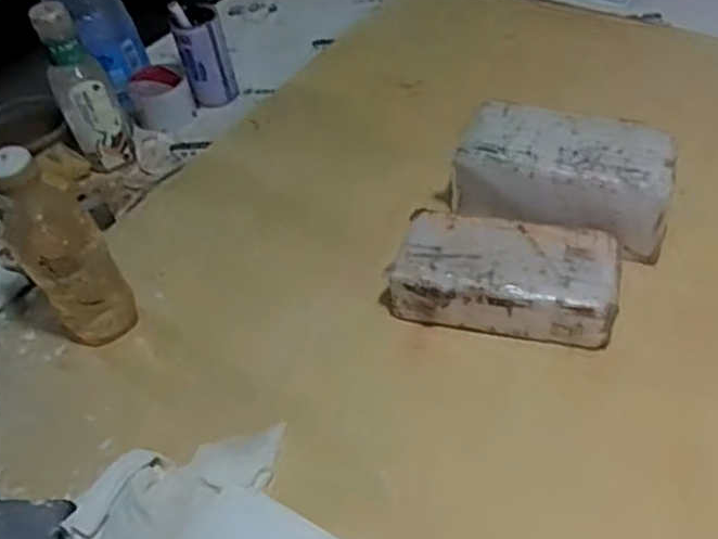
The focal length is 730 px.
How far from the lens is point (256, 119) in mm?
976

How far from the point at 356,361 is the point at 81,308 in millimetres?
258

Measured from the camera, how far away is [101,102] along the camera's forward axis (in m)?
0.88

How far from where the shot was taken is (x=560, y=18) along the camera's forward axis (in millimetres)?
1114

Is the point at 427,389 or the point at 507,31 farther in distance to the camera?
the point at 507,31

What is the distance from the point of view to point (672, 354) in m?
0.65

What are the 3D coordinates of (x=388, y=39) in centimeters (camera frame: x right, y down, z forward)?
(4.6, -33.8, 110.5)

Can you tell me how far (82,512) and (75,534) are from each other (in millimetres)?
18

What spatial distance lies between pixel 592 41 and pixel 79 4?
690mm

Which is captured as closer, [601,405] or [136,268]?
[601,405]

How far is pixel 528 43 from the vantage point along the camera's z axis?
1084 millimetres

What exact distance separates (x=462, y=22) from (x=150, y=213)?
0.57m

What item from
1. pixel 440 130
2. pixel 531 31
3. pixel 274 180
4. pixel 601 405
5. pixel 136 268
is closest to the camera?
pixel 601 405

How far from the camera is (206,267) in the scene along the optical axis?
0.77 meters

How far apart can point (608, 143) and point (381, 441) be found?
1.204 ft

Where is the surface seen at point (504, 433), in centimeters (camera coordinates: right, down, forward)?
(12.4, 13.9, 60.4)

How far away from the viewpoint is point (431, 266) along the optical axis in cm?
67.3

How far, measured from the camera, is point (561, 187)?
2.306 feet

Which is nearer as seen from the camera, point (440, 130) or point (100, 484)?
point (100, 484)

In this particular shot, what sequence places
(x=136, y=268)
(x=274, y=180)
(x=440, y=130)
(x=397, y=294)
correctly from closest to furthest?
(x=397, y=294) → (x=136, y=268) → (x=274, y=180) → (x=440, y=130)

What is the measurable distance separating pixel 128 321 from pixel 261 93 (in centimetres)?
42.2

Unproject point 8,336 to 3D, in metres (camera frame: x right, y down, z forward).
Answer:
(-0.347, 0.068, 0.742)

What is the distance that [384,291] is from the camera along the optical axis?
72.5cm
